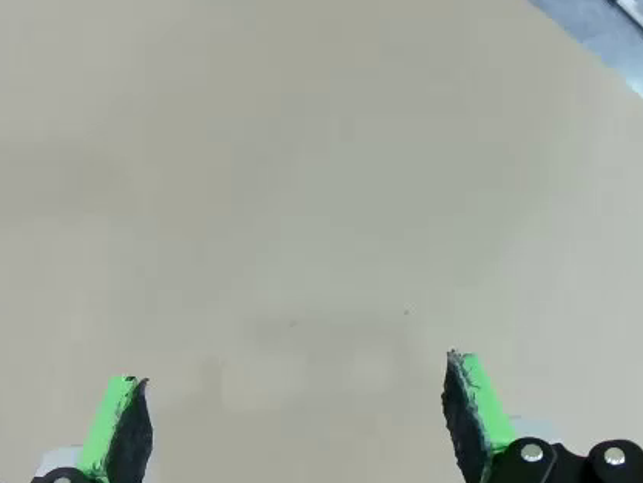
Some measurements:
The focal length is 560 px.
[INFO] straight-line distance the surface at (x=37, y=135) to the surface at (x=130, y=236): 73 mm.
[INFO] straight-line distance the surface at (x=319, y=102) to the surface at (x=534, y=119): 131 mm.
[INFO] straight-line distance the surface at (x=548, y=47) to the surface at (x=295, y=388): 257 mm.
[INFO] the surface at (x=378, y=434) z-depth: 269 mm.
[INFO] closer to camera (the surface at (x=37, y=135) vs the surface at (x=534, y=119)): The surface at (x=37, y=135).
